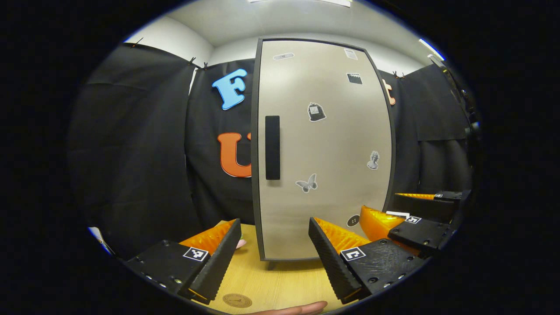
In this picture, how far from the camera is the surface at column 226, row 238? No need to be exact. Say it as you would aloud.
Ninety-three millimetres.

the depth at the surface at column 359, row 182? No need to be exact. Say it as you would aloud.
Two hundred eighty-four millimetres.

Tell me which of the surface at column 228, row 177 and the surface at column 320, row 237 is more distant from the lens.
The surface at column 228, row 177.

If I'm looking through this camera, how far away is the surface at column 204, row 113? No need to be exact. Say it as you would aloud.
Seven hundred eighty-six millimetres.

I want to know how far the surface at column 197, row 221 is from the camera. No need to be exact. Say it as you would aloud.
Seven hundred fifty-eight millimetres.

